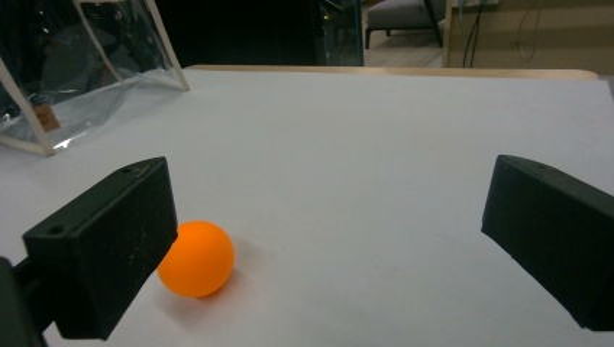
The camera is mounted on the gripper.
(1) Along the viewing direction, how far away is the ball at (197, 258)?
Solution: 0.157 m
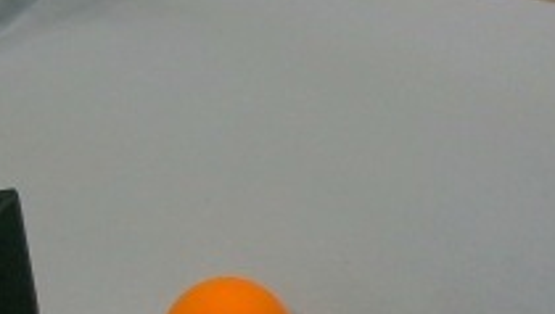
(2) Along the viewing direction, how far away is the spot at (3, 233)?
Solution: 0.079 m
